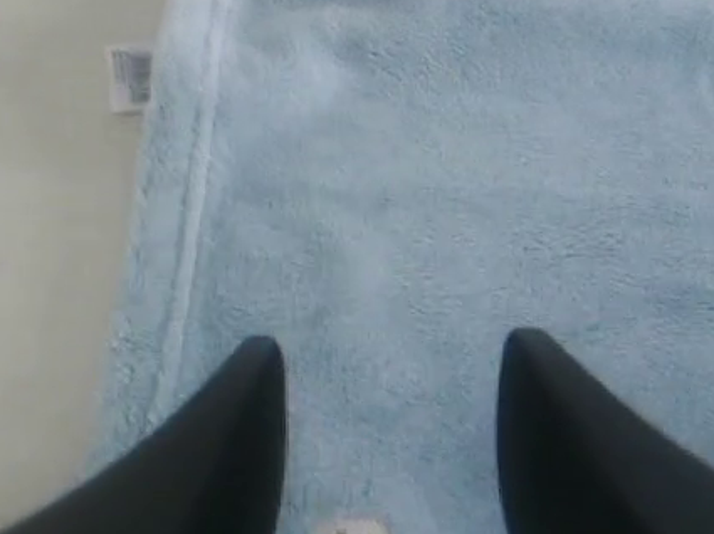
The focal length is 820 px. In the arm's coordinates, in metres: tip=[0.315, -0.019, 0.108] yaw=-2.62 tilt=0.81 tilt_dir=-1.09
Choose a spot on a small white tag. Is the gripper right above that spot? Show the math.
Small white tag: at (126, 76)
Going straight down, the gripper lands at: (377, 517)
Offset right in the picture ≈ -0.093 m
Offset up in the picture ≈ 0.153 m
Picture right, in the arm's axes = (cos(yaw), sin(yaw)) = (cos(-2.62), sin(-2.62)) = (-0.867, -0.498)
Picture up, in the arm's axes = (-sin(yaw), cos(yaw)) = (0.498, -0.867)
Move = offset right × picture right + offset up × picture up = -0.093 × (-0.867, -0.498) + 0.153 × (0.498, -0.867) = (0.157, -0.086) m
New position = tip + move = (0.315, -0.019) + (0.157, -0.086) = (0.472, -0.105) m
Length of the move = √(0.157² + (-0.086)²) = 0.179 m
Lined up (within 0.02 m)? 0.179 ≥ 0.02, so no
